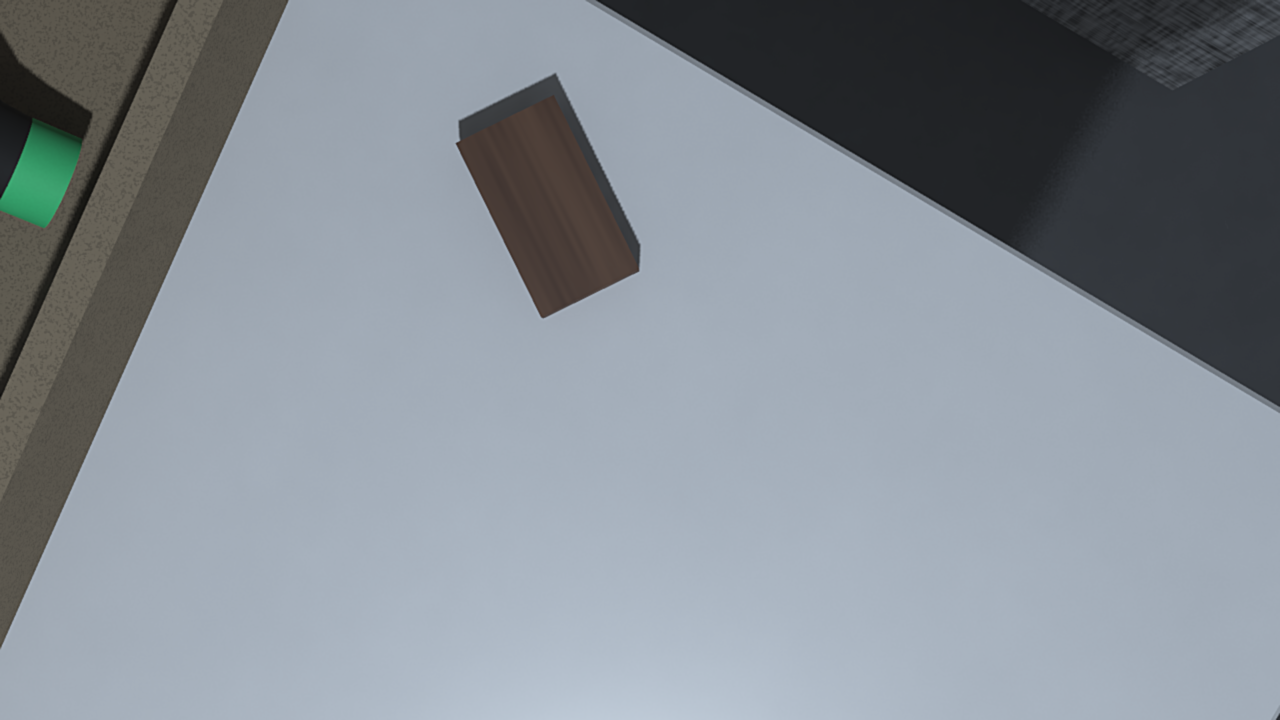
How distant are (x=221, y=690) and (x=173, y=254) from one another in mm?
139

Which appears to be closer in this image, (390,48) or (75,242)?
(75,242)

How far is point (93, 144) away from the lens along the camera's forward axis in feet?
2.162

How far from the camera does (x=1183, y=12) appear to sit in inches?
54.72

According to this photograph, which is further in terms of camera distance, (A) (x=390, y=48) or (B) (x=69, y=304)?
(A) (x=390, y=48)

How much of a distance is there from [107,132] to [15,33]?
4.3cm

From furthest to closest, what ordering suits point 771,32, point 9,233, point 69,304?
point 771,32 > point 9,233 > point 69,304

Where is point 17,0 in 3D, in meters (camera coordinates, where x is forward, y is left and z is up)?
(0.659, 0.197, 0.114)

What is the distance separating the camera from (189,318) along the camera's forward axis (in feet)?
2.171

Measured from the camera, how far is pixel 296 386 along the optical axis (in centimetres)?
66.2

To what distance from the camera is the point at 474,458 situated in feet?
2.171

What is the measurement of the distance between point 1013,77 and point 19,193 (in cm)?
108.5

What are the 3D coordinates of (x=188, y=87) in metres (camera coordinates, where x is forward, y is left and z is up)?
(0.591, 0.128, 0.077)

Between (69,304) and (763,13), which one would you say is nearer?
(69,304)

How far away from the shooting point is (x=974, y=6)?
158.8 cm

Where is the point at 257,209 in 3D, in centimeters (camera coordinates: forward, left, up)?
(66.2, 12.2, 4.8)

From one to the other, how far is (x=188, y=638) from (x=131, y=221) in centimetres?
14.5

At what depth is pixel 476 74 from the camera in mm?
662

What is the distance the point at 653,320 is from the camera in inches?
26.06

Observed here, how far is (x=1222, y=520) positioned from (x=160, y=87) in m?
0.353

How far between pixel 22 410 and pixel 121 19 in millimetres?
142

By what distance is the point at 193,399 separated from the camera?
2.171 ft

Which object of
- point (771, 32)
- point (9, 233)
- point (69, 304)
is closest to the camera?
point (69, 304)
